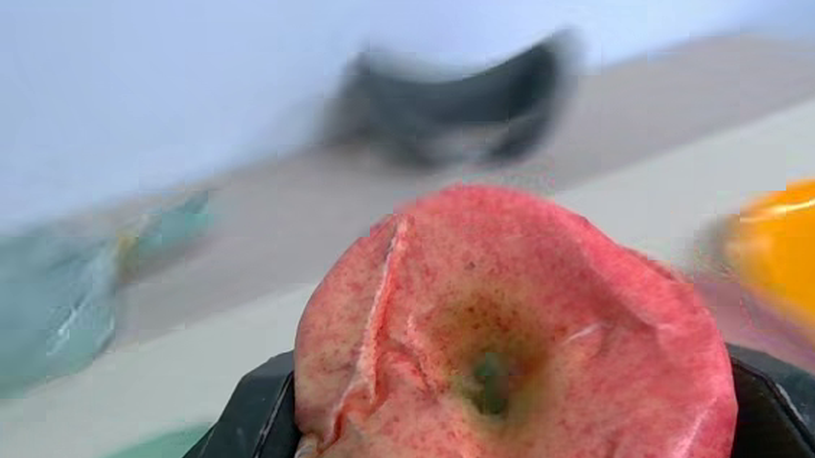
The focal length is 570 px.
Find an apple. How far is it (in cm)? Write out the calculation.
Pixel: (515, 421)
Edges: (296, 419), (734, 419)
Apparent size = 734 - 296 = 438 px
Physical size ~ 5.2 cm
Distance = focal length * physical size / apparent size = 570 * 5.2 / 438 = 6.8 cm
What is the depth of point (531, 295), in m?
0.07
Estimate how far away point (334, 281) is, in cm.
7.7
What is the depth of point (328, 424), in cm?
6.6
